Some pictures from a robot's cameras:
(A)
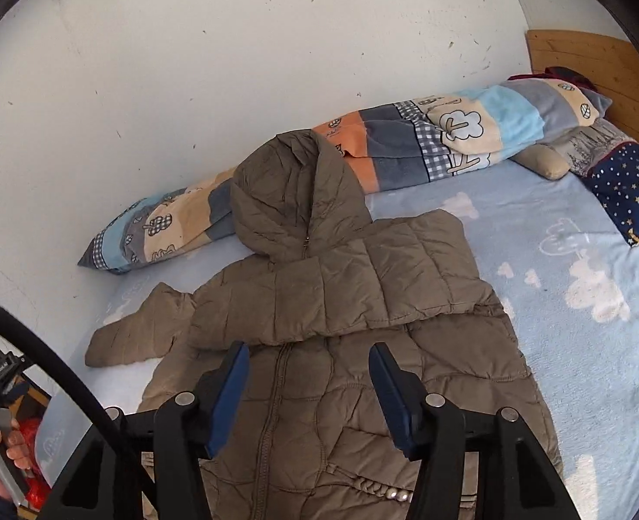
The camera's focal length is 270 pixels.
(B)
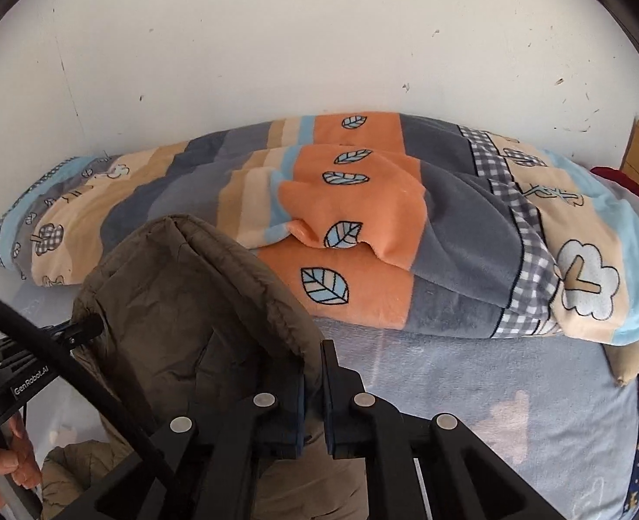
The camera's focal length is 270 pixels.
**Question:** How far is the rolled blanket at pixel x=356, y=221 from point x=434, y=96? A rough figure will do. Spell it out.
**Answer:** four hundred eighty-six millimetres

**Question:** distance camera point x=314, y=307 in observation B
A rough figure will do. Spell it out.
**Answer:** two hundred seventy-six millimetres

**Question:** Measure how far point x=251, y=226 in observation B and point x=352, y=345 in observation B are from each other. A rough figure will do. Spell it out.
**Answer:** one hundred seventy-nine millimetres

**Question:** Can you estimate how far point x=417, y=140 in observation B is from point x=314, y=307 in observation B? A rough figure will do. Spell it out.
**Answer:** three hundred twenty-three millimetres

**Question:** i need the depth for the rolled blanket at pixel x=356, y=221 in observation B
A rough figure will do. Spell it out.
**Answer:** two hundred fifty-two millimetres

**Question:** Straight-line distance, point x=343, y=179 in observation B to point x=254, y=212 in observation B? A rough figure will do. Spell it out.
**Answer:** one hundred seven millimetres

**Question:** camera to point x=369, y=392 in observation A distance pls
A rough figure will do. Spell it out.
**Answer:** two hundred twenty-four millimetres

